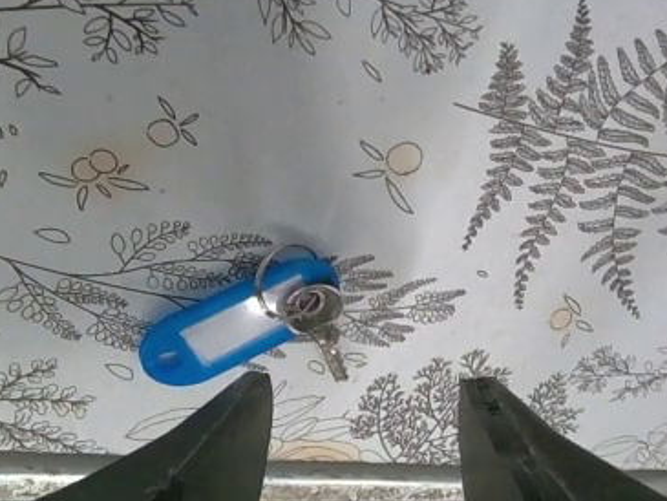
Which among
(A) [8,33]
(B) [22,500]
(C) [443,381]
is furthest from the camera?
(C) [443,381]

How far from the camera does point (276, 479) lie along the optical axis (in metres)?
0.197

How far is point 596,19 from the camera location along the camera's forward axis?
157mm

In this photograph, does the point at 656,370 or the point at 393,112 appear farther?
the point at 656,370

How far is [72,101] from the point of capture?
0.136 meters

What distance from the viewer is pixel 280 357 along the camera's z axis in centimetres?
17.7

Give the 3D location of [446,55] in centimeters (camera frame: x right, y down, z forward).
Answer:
(2.4, -4.1, 15.1)

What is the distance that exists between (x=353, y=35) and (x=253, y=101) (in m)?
0.024

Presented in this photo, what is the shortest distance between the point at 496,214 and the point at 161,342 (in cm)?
8.5

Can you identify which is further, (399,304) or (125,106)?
(399,304)

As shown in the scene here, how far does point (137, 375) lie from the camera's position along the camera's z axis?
16.8 cm

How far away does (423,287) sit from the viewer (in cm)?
17.9

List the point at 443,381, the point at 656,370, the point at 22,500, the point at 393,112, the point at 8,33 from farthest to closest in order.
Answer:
the point at 656,370 → the point at 443,381 → the point at 22,500 → the point at 393,112 → the point at 8,33

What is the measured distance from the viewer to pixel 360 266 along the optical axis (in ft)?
0.559

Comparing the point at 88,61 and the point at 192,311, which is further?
the point at 192,311

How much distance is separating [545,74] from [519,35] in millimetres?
12

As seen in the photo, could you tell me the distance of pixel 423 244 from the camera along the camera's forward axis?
0.172m

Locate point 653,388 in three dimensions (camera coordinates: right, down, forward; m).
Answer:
(0.106, 0.045, 0.226)

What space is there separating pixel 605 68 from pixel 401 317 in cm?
7.7

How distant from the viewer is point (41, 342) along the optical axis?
15.7 centimetres

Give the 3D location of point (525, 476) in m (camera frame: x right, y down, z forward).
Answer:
(0.025, 0.029, 0.089)

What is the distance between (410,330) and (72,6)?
10.6cm

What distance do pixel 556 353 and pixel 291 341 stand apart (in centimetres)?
8.2
